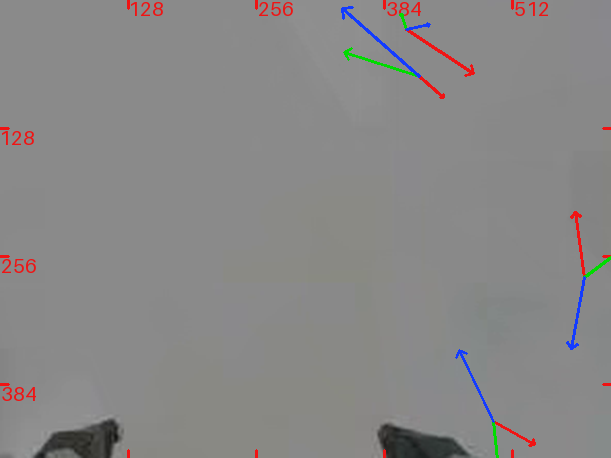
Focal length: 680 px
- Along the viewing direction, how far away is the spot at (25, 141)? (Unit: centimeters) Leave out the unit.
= 67.3
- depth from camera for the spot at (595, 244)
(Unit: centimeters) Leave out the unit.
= 64.3
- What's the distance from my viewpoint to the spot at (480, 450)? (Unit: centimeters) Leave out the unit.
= 64.1
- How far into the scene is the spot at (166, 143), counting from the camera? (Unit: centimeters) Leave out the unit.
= 66.6
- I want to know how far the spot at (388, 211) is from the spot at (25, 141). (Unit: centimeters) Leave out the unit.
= 37.1
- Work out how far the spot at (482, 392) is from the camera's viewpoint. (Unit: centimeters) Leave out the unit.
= 64.3
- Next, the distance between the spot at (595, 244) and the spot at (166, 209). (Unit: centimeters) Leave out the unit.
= 39.9
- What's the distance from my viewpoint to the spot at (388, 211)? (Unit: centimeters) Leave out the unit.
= 65.2
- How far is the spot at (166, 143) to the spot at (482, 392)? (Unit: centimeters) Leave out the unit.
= 38.3
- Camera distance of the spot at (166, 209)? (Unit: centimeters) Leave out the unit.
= 66.3
